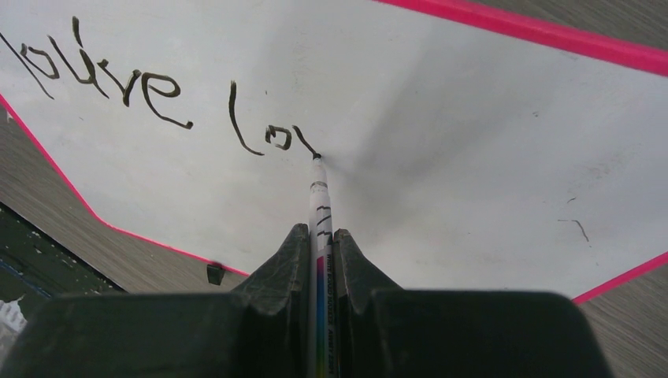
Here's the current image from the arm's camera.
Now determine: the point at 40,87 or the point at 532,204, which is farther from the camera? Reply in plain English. The point at 40,87 sits farther back.
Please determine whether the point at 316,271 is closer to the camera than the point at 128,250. Yes
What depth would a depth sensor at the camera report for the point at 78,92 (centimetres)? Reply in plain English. It's roughly 20.9 centimeters from the lens.
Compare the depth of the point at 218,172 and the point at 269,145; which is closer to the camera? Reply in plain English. Should be the point at 269,145.
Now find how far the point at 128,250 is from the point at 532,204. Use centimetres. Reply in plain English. 41.7 centimeters
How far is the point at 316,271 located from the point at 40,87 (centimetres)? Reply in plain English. About 22.8 centimeters, straight-line.
